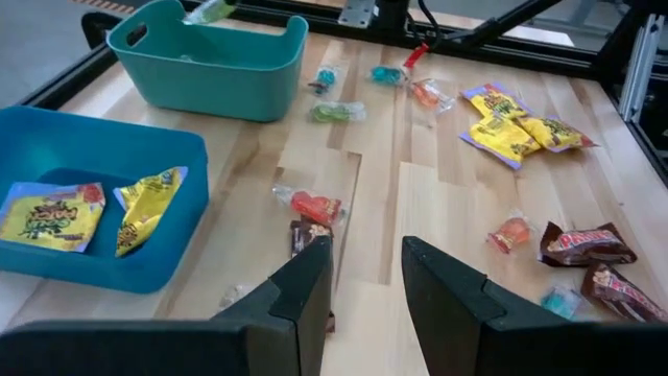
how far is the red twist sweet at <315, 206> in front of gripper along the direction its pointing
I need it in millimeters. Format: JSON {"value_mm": 198}
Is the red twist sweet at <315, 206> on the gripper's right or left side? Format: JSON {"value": "left"}
